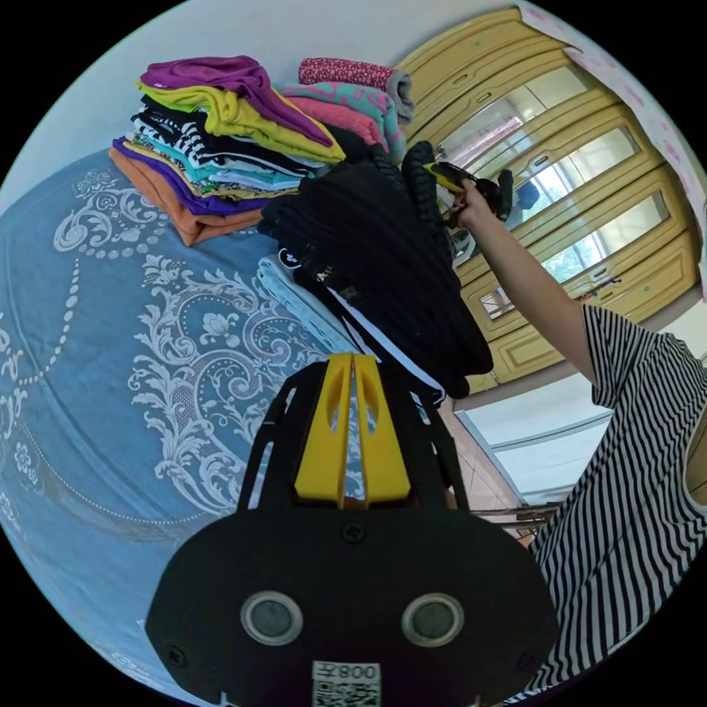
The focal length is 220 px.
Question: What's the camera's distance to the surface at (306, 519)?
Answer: about 0.047 metres

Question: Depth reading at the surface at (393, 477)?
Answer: about 0.064 metres

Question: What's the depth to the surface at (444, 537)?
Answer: about 0.043 metres

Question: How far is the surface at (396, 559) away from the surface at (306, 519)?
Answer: about 0.025 metres

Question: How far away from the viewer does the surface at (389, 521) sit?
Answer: about 0.048 metres

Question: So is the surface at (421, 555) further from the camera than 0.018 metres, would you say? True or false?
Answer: true

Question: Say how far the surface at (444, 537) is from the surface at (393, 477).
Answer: about 0.025 metres

